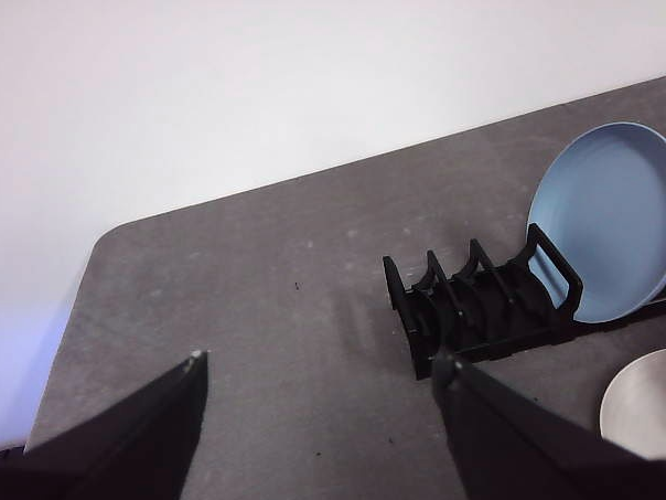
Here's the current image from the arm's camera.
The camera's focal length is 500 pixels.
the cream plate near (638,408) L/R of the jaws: right
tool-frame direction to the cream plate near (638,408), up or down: down
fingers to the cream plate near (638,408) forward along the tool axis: 27 centimetres
